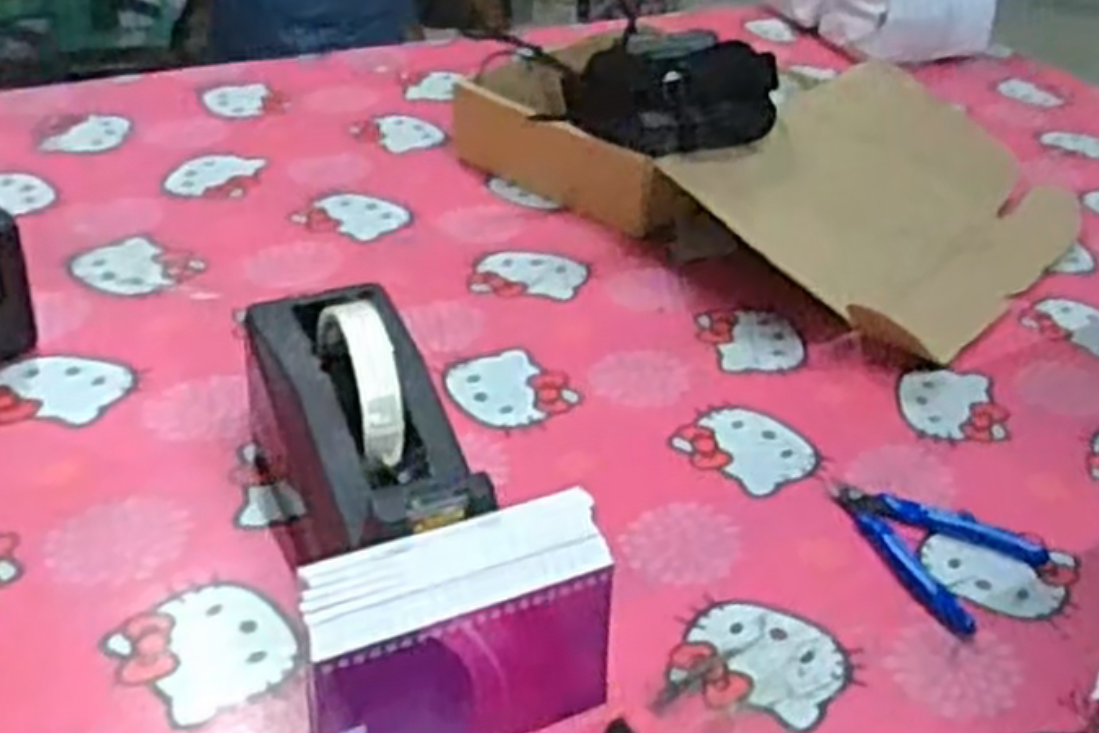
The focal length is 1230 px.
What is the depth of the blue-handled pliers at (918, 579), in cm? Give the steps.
Edge pixels: (840, 487), (972, 638)
True span across the line of sight ≈ 11.3 cm
Span in pixels = √((972 − 840)² + (638 − 487)²) = 201 px
Distance from the camera = focal length × true span ÷ span in pixels = 1230 × 11.3 ÷ 201 = 69.1 cm
